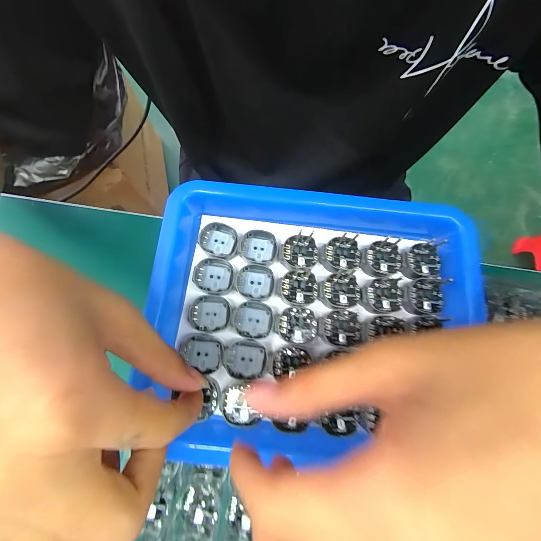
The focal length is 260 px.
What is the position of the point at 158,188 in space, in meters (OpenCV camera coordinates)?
(-0.395, -0.288, 0.906)

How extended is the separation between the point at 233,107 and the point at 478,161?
1.27m

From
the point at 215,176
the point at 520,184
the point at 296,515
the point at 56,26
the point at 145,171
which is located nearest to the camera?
the point at 296,515

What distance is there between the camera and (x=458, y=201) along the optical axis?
3.342ft

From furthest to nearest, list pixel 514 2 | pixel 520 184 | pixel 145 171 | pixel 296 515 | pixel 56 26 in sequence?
pixel 520 184, pixel 145 171, pixel 56 26, pixel 514 2, pixel 296 515

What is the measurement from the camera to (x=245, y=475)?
9.7cm

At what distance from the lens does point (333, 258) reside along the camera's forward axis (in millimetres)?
185

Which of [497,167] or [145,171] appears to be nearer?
[145,171]

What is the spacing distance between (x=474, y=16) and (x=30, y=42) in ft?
0.87

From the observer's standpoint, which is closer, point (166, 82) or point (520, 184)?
point (166, 82)

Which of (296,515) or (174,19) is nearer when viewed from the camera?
(296,515)

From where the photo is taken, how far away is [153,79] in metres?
0.20

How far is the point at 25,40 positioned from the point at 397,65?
240 mm

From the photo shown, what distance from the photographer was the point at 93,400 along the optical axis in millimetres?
80

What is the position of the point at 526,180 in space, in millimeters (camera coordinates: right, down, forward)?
(941, -332, 946)

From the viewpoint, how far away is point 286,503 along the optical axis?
0.248 feet

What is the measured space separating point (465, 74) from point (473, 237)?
4.57 inches

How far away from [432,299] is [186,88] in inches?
9.42

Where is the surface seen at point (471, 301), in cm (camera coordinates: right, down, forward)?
(12.9, 2.0, 16.5)

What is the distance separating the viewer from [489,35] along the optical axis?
0.16m

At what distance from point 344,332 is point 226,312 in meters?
0.08

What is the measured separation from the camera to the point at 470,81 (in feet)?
0.61

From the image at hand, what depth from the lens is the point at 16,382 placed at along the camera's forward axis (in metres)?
0.07
